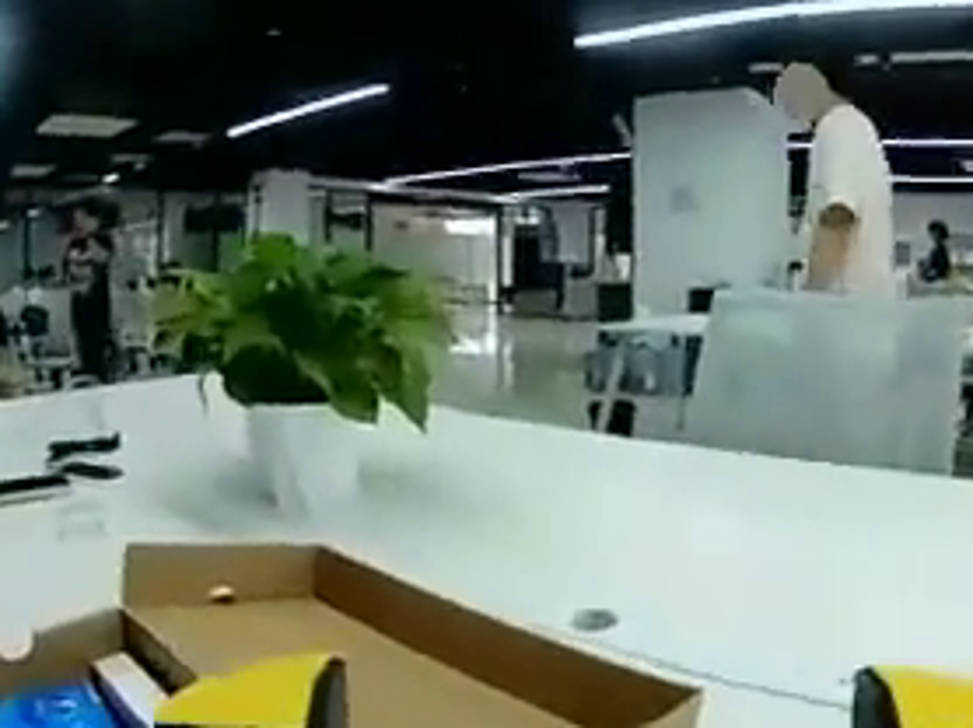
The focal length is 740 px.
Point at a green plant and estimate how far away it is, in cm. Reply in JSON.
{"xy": [313, 327], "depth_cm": 81.1}
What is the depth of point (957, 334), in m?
1.037
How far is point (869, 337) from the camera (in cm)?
112.2
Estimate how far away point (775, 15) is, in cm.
385.2
